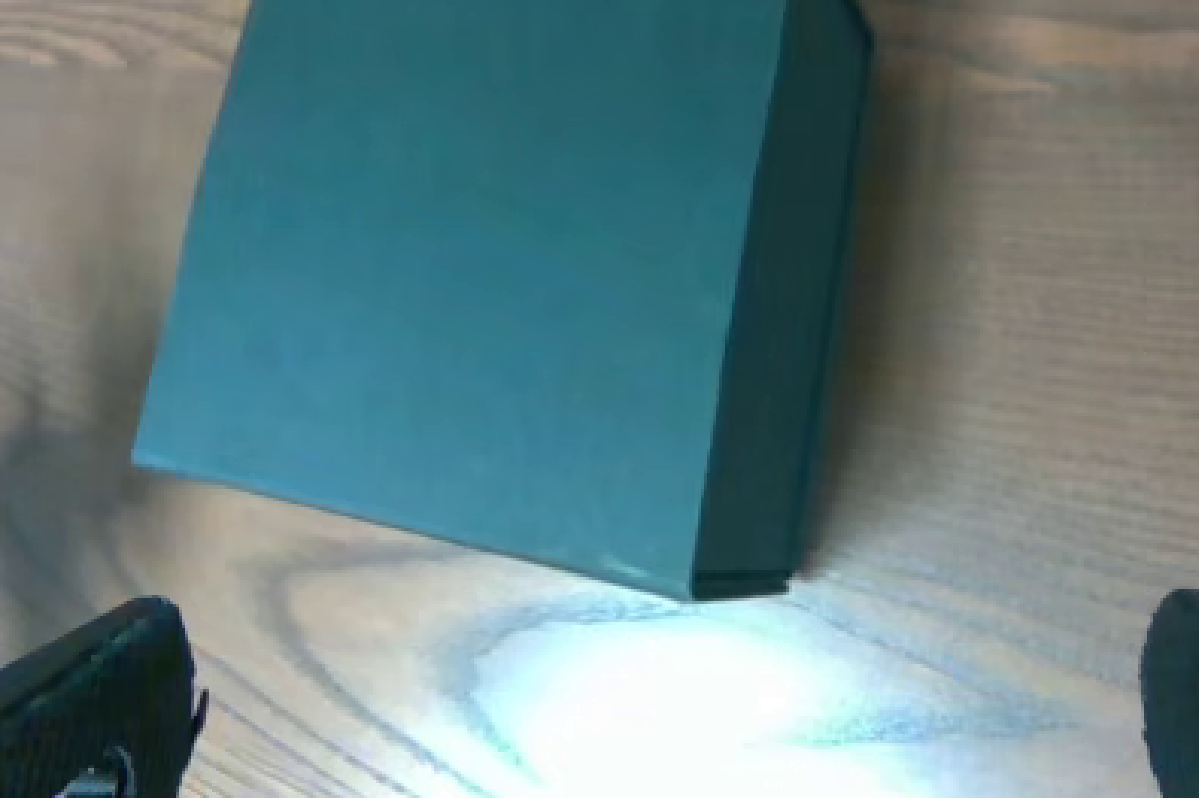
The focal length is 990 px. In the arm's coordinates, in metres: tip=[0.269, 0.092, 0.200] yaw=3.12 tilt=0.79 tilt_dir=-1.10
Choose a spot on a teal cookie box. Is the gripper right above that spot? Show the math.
Teal cookie box: pixel (502, 320)
Going straight down, the gripper lands at: (974, 602)
Gap right in the picture ~ -0.105 m
Gap up in the picture ~ 0.073 m
Picture right, in the arm's axes = (cos(yaw), sin(yaw)) = (cos(3.12), sin(3.12)) = (-1.000, 0.022)
Picture up, in the arm's axes = (-sin(yaw), cos(yaw)) = (-0.022, -1.000)
Move = gap right * picture right + gap up * picture up = -0.105 * (-1.000, 0.022) + 0.073 * (-0.022, -1.000) = (0.103, -0.075) m
Target = tip + move = (0.269, 0.092) + (0.103, -0.075) = (0.372, 0.017) m
Length of the move = sqrt(0.103**2 + (-0.075)**2) = 0.127 m
Lined up (within 0.02 m)? 0.127 >= 0.02, so no
